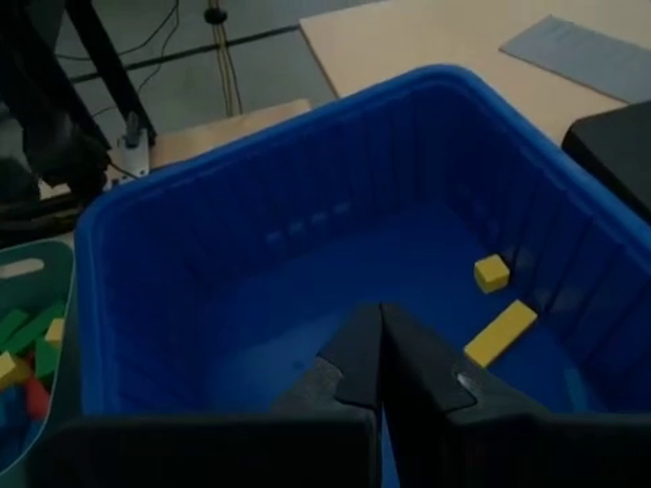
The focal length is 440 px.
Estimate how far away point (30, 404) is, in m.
0.497
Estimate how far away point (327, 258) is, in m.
0.595
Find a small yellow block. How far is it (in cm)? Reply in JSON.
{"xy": [490, 269], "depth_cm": 52.3}
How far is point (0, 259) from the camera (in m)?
0.535
